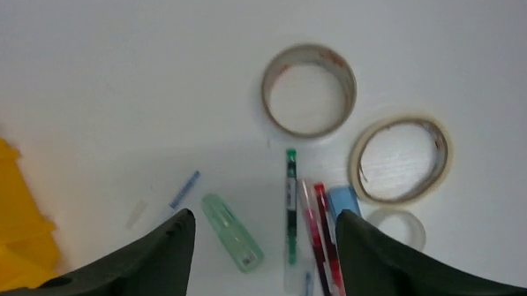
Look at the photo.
### Current distance from fingertips to the yellow container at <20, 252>? No need to be exact.
284 mm

### What's the left-right separation from the fingertips to the grey-white tape roll at <320, 56>? No need to be exact.
right: 52 mm

### Measured only along the gripper's pointing direction, how far away from the fingertips is the grey-white tape roll at <320, 56>? No need to be exact.
210 mm

### How far do the fingertips need to slide left or right to match up with the red pen at <320, 191>? No need to be exact.
right: 53 mm

### How far off is the red pen at <320, 191> from whoever took this picture? No need to be exact.
337 mm

